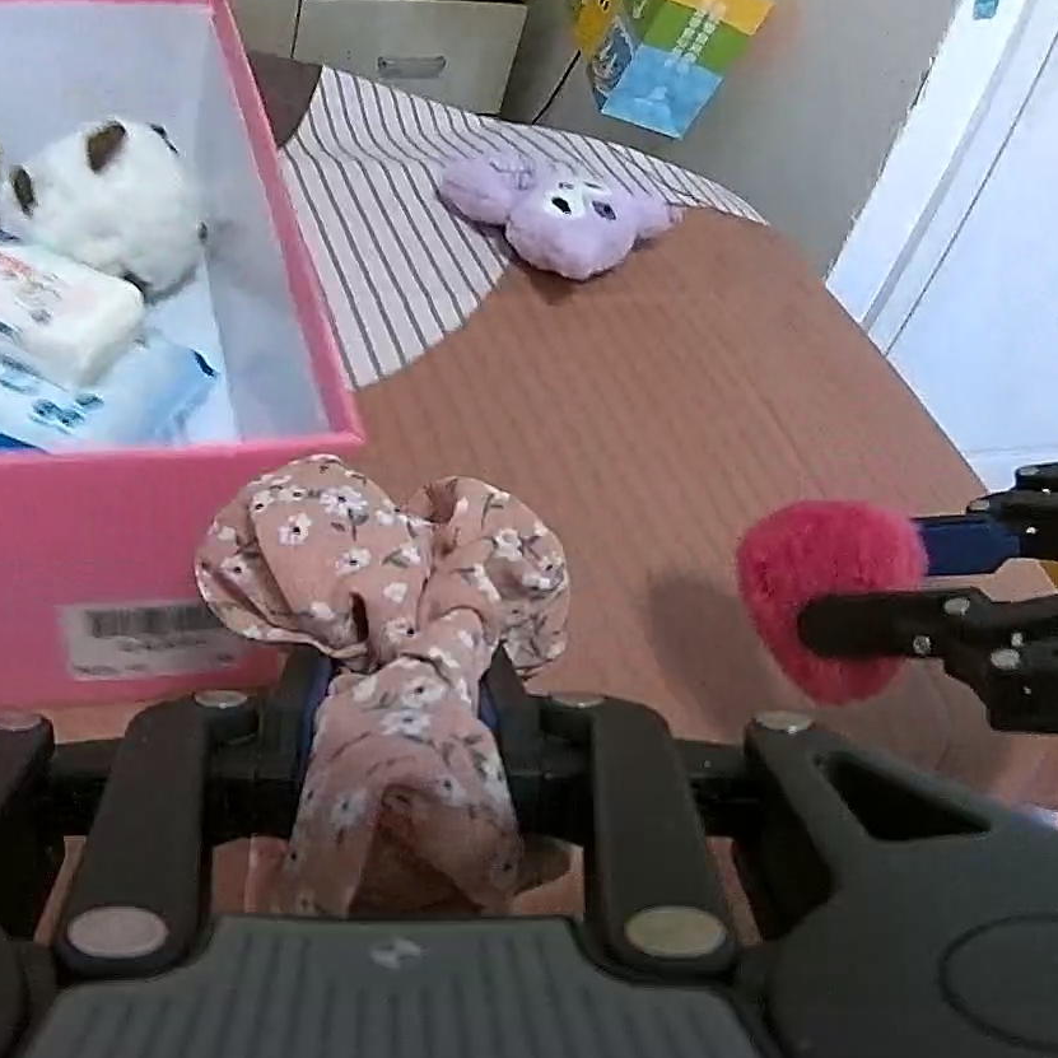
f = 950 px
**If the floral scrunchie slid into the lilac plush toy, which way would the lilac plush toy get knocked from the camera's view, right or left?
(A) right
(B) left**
(A)

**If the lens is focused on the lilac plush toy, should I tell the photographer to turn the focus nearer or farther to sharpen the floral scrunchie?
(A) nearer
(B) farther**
(A)

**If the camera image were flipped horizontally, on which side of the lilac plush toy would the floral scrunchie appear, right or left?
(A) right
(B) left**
(A)

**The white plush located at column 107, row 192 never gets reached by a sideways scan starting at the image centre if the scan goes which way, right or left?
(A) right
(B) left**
(A)

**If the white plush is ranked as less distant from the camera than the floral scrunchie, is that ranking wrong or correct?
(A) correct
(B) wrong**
(B)

